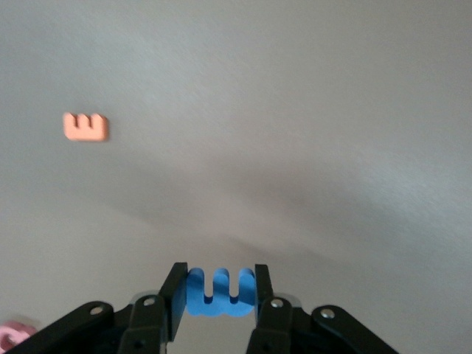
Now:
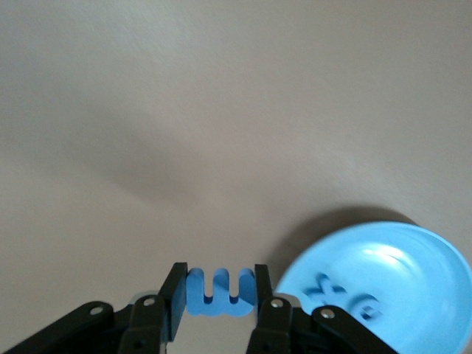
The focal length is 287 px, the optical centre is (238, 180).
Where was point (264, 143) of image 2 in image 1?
[435, 277]
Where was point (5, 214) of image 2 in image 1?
out of view
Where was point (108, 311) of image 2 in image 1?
on the gripper
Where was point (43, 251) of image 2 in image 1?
out of view
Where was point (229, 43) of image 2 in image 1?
[391, 192]
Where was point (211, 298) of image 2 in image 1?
moved
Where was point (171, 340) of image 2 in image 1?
on the gripper
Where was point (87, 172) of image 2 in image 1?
hidden
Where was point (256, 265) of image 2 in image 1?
on the gripper
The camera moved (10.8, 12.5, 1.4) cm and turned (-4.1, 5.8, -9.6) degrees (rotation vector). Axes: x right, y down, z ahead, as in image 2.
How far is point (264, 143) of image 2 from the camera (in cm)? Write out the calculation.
Match in image 1: (435, 277)
Lens distortion: small
With the camera's turn undone = (435, 277) rotated by (4.1, -5.8, 9.6) degrees = (376, 276)
Parallax in y = 276 - 143 = 133 px
Pixels from centre = 276 - 180 = 96 px
Depth = (focal length · move down - pixels from centre · move ahead) / parallax = (287 · 12.5 - 96 · 1.4) / 133 = (3587.5 - 134.4) / 133 = 3453.1 / 133 = 26.0 cm
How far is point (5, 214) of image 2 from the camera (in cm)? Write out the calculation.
Match in image 1: out of view, so can't triangulate
Depth ≈ 26.3 cm
